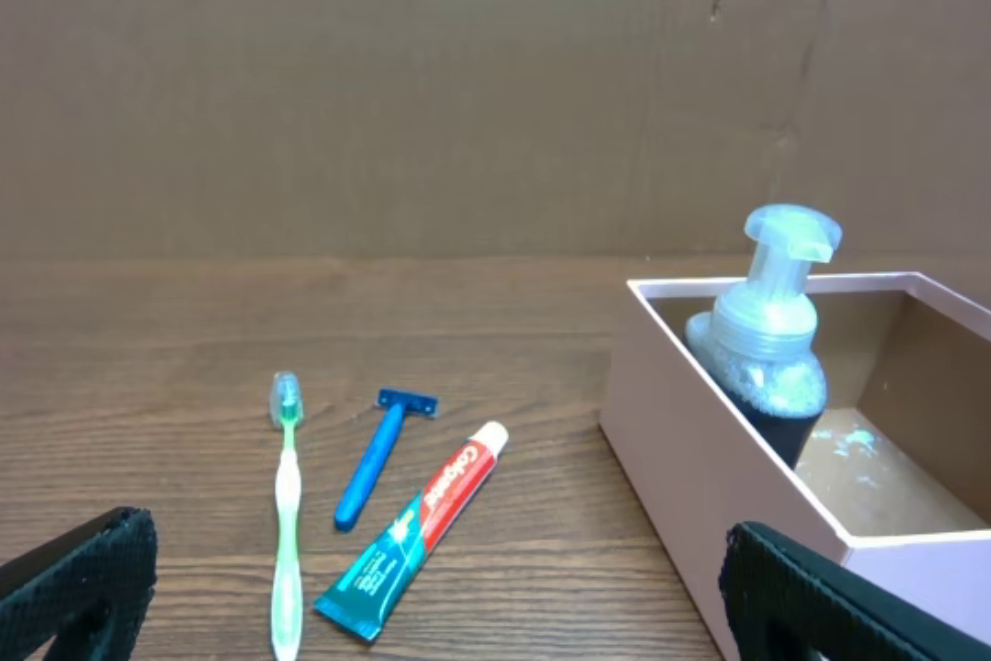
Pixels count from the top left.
Drag the box @ (898, 498) horizontally toward the nearest side edge of the frame. Which of its sides is at the front, right or left?
Answer:
right
To bring the box @ (898, 498) to the middle of the view, should the viewport pan left or right?
Answer:
right
